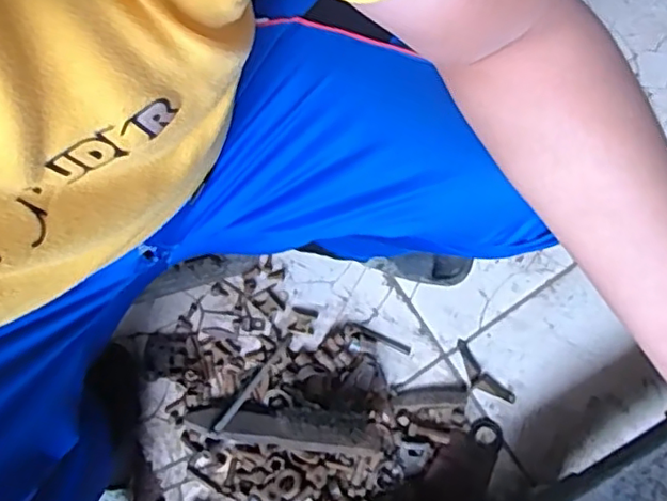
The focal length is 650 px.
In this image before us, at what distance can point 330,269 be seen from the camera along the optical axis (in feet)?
2.986

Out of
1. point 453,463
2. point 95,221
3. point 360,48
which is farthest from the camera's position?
point 453,463

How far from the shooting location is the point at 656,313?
36.3 centimetres

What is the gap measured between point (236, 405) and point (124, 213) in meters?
0.537

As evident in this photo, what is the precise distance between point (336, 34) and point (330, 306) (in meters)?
0.488

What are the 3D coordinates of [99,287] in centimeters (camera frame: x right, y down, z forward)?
(-18.1, 2.8, 51.2)

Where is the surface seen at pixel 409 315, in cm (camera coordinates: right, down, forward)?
(10.5, 8.8, 90.4)

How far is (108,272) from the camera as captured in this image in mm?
513

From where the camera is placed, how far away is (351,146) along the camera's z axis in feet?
1.578

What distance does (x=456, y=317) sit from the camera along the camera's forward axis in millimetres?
903

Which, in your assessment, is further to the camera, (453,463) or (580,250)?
(453,463)

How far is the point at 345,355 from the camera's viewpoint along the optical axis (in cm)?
88.4

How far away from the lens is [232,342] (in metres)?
0.892

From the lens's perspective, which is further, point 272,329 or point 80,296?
point 272,329

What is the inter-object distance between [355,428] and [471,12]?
0.577m

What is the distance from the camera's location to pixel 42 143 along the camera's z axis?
0.269 m

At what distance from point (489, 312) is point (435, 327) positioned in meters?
0.077

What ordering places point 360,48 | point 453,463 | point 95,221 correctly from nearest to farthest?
point 95,221 < point 360,48 < point 453,463

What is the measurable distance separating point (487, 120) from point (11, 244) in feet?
0.901

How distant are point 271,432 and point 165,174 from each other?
51.2 centimetres

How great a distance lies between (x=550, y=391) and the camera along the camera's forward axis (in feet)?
2.933

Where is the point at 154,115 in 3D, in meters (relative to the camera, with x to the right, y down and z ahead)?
(-0.083, -0.062, 0.299)

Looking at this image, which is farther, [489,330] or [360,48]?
[489,330]
